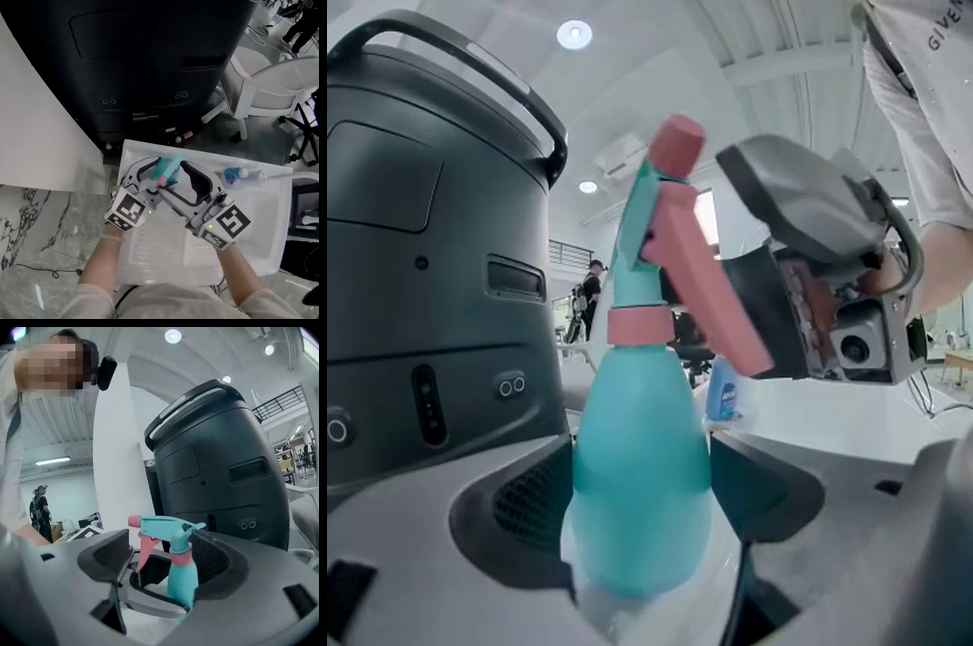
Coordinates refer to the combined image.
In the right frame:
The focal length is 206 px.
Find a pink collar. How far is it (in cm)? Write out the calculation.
Location: (638, 325)
Edges: (608, 326), (672, 324)
Apparent size = √((672 − 608)² + (326 − 324)²) = 64 px
Actual size ≈ 2.6 cm
Distance from the camera = focal length × actual size / apparent size = 206 × 2.6 / 64 = 8.4 cm
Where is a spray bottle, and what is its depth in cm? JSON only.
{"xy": [638, 480], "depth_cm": 6.6}
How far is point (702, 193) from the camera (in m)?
4.341
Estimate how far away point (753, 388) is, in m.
0.325
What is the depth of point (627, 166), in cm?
414.3
